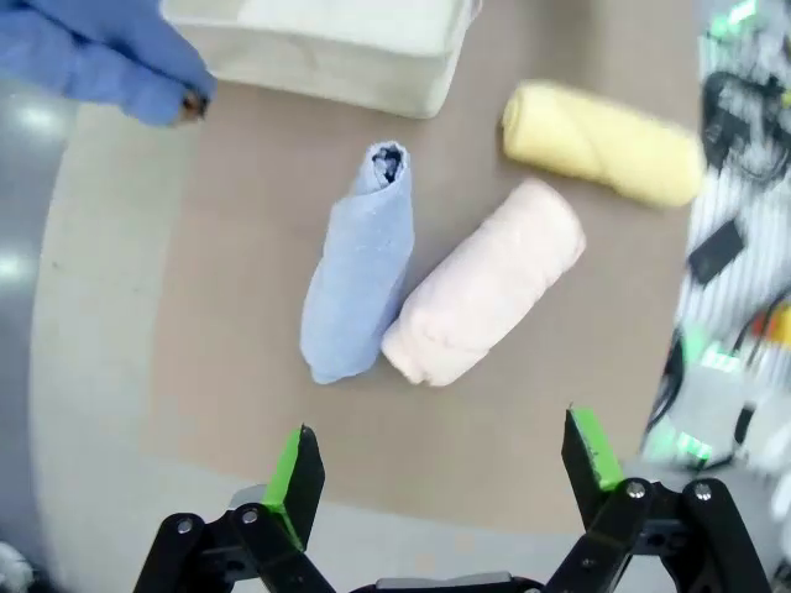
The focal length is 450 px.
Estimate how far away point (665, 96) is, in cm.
45.8
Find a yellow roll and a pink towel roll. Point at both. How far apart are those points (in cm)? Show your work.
Yellow roll: at (564, 130), depth ~ 39.2 cm
Pink towel roll: at (478, 293), depth ~ 39.2 cm
Gap in the image plane ~ 18.3 cm
Depth gap = 39.2 - 39.2 = 0.0 cm
Total distance = sqrt(gap in the image plane**2 + depth gap**2) = sqrt(18.3**2 + 0.0**2) = 18.3 cm
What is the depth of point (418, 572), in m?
1.381
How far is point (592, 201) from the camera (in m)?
0.462
